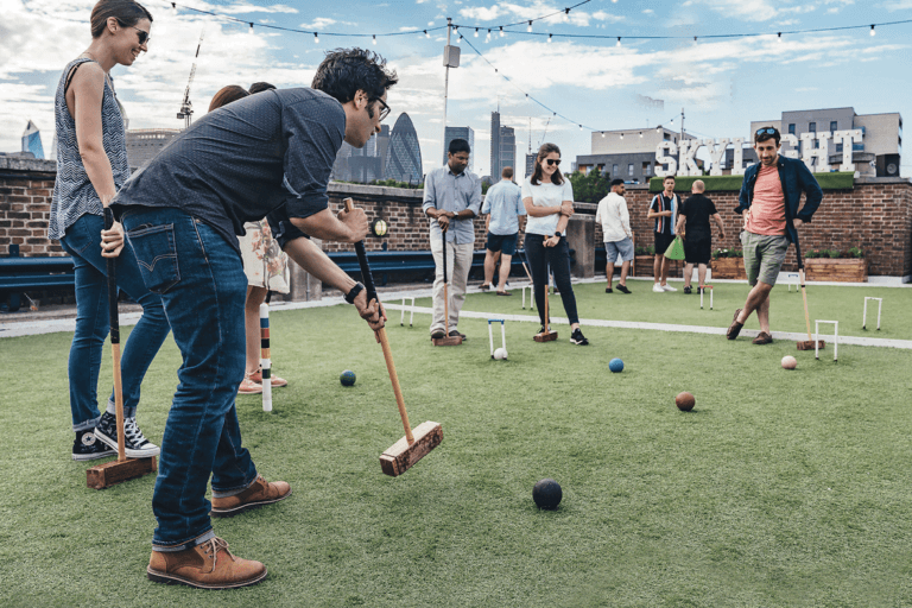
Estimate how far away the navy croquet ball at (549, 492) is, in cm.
252.7
